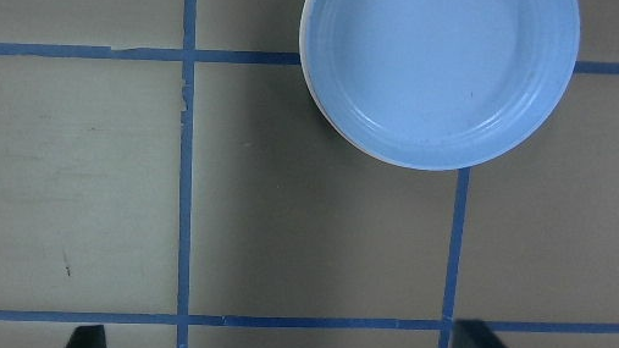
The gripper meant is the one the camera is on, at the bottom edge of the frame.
Question: How far do I shift left or right to line up with the blue plate at pixel 438,38?
Answer: My estimate is 6.1 in to the right.

Question: Tell me how far into the scene the blue plate at pixel 438,38 sits, measured from the camera.
Answer: 18.1 in.

